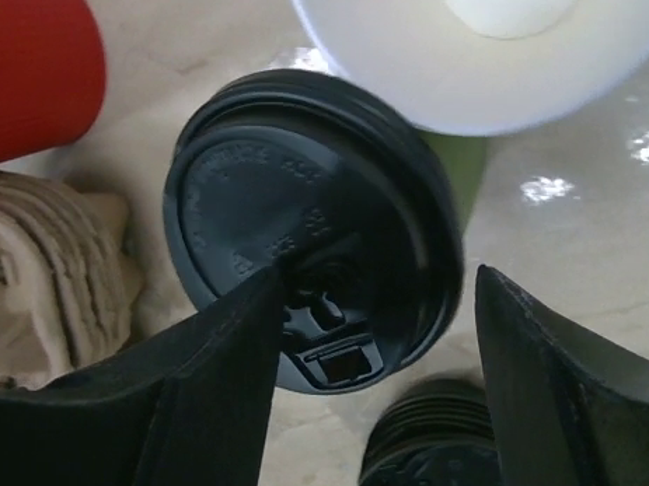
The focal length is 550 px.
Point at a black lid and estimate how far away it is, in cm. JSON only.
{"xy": [299, 175], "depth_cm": 13.2}
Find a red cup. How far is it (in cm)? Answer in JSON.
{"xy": [13, 42], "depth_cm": 23.2}
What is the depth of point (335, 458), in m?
0.335
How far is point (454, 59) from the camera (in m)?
0.164
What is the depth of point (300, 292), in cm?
14.5
